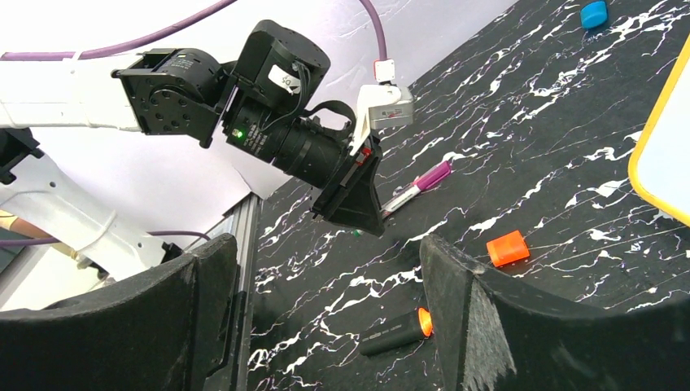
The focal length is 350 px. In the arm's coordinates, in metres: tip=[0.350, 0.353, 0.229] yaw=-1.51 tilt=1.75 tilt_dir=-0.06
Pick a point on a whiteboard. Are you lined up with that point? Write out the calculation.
Whiteboard: pixel (660, 159)
Where the gripper would land if lowered vertically: below the image
Gap right in the image ≈ 0.174 m
Gap up in the image ≈ 0.103 m
Image right, in the arm's axes = (cos(yaw), sin(yaw)) = (cos(-1.51), sin(-1.51)) = (0.061, -0.998)
Image up, in the arm's axes = (-sin(yaw), cos(yaw)) = (0.998, 0.061)
Move = gap right × image right + gap up × image up = 0.174 × (0.061, -0.998) + 0.103 × (0.998, 0.061) = (0.113, -0.167) m
Target = tip + move = (0.350, 0.353) + (0.113, -0.167) = (0.463, 0.186) m
Distance to move = √(0.113² + (-0.167)²) = 0.202 m
Lined up (within 0.02 m)? 0.202 ≥ 0.02, so no
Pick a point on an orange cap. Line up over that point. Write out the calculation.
Orange cap: pixel (508, 250)
Where the gripper would land if lowered vertically: below the image
Gap right in the image ≈ 0.053 m
Gap up in the image ≈ 0.111 m
Image right, in the arm's axes = (cos(yaw), sin(yaw)) = (cos(-1.51), sin(-1.51)) = (0.061, -0.998)
Image up, in the arm's axes = (-sin(yaw), cos(yaw)) = (0.998, 0.061)
Move = gap right × image right + gap up × image up = 0.053 × (0.061, -0.998) + 0.111 × (0.998, 0.061) = (0.114, -0.046) m
Target = tip + move = (0.350, 0.353) + (0.114, -0.046) = (0.464, 0.307) m
Distance to move = √(0.114² + (-0.046)²) = 0.123 m
Lined up already (within 0.02 m)? 0.123 ≥ 0.02, so no
